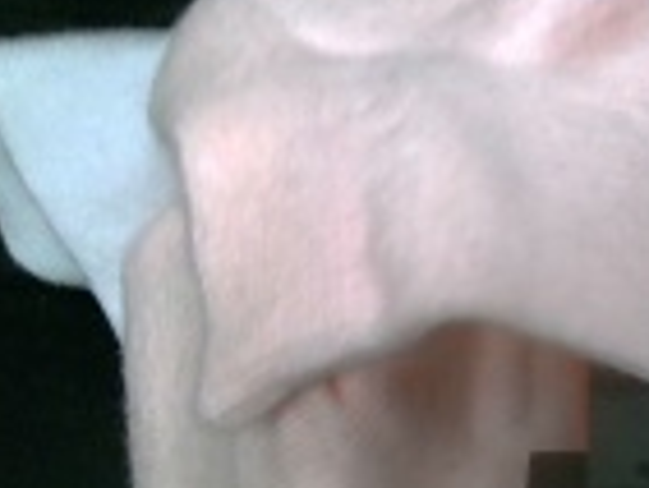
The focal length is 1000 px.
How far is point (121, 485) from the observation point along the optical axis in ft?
0.490

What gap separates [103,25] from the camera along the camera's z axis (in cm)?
16.3

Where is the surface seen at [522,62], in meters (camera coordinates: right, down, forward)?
(0.024, -0.022, 0.120)

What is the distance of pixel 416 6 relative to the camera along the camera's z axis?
12.7cm

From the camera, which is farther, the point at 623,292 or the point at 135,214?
the point at 135,214

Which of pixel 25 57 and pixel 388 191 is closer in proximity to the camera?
pixel 388 191

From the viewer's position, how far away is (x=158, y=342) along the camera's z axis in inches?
4.79

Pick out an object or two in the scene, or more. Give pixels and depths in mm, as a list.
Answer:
- pink sock [416,246]: 103 mm

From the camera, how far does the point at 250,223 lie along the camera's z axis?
111 millimetres

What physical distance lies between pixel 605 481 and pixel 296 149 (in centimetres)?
5.3

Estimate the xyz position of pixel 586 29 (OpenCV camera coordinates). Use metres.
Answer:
(0.033, -0.028, 0.126)

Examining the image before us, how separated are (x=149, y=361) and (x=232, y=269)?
0.066 ft

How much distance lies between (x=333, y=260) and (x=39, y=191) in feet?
0.173

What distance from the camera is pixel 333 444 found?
0.106 m

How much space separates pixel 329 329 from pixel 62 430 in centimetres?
6.0

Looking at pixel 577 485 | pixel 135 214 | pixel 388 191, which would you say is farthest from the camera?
pixel 135 214

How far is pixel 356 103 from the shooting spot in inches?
4.53

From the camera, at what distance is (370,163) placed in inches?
4.34
